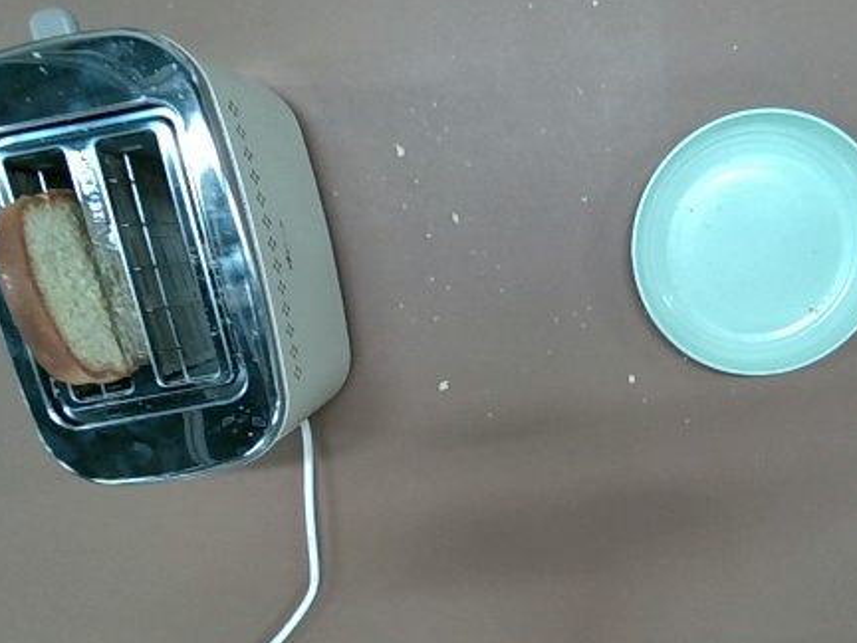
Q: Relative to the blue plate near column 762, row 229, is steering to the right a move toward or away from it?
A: Toward.
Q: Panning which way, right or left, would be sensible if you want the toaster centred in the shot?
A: Left.
